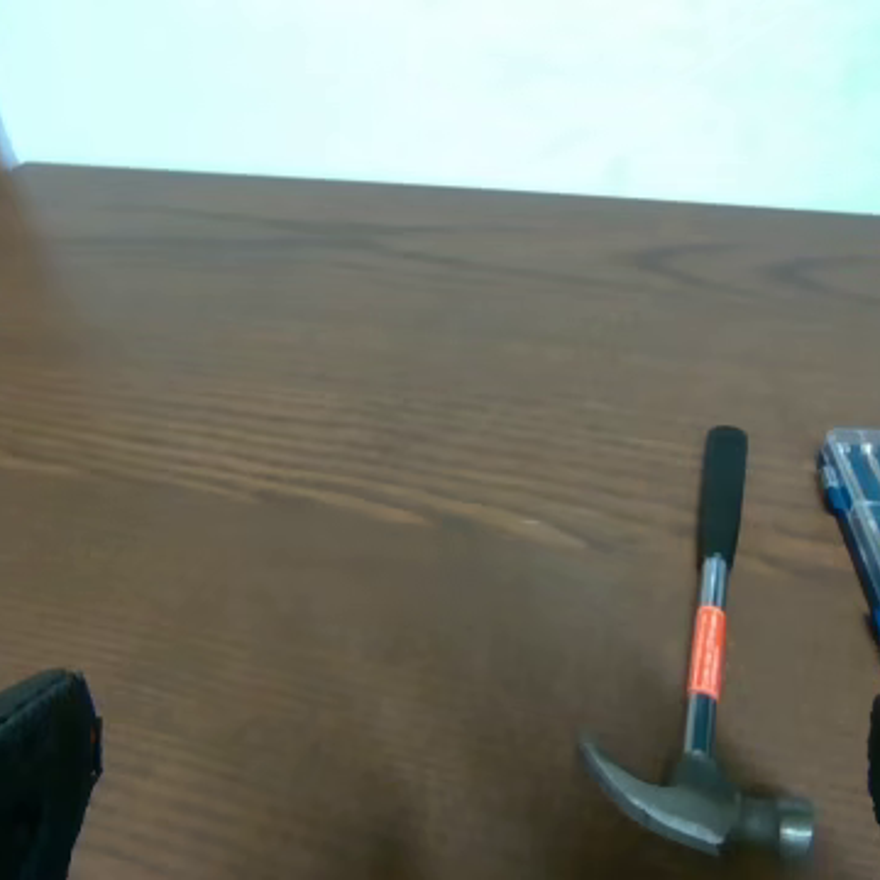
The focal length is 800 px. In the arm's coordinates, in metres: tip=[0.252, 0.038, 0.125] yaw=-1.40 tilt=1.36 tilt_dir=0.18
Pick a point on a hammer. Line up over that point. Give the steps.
Hammer: pixel (695, 810)
Spot straight below the gripper: below the image
Error right in the image ~ 0.055 m
Error up in the image ~ 0.051 m
Image right, in the arm's axes = (cos(yaw), sin(yaw)) = (cos(-1.40), sin(-1.40)) = (0.170, -0.985)
Image up, in the arm's axes = (-sin(yaw), cos(yaw)) = (0.985, 0.170)
Move = error right * image right + error up * image up = 0.055 * (0.170, -0.985) + 0.051 * (0.985, 0.170) = (0.060, -0.046) m
New position = tip + move = (0.252, 0.038) + (0.060, -0.046) = (0.312, -0.008) m
Length of the move = sqrt(0.060**2 + (-0.046)**2) = 0.076 m
Lined up to begin with (within 0.02 m)? 0.076 >= 0.02, so no
